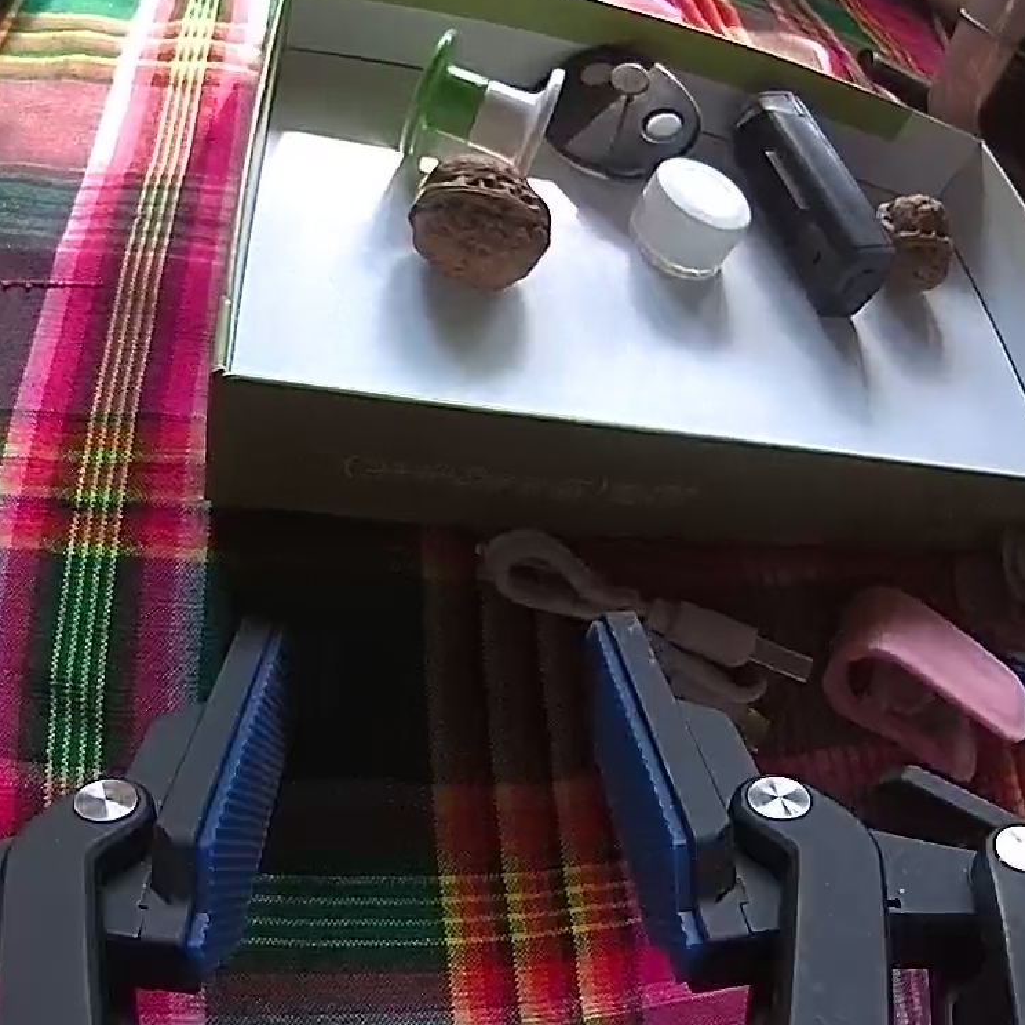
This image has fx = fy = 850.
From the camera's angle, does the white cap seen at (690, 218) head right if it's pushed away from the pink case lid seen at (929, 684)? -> no
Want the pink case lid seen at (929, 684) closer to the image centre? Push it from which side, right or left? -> right
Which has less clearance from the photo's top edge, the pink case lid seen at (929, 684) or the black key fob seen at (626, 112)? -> the black key fob
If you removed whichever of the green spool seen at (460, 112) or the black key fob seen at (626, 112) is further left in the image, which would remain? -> the black key fob
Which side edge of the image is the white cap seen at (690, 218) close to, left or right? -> right
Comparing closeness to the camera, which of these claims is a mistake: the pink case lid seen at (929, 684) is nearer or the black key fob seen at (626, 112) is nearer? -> the black key fob is nearer
